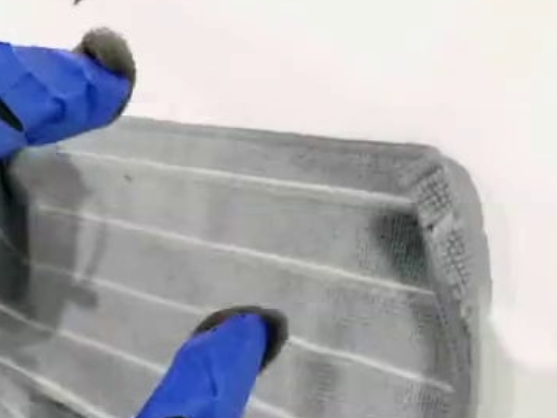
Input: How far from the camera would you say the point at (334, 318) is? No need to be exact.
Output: About 21 centimeters.
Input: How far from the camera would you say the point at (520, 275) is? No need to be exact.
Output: About 18 centimeters.
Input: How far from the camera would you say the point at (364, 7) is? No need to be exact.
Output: About 21 centimeters.
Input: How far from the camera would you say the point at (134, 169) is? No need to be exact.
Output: About 27 centimeters.
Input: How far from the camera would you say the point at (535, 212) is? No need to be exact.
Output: About 17 centimeters.
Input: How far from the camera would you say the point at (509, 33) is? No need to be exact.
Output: About 18 centimeters.
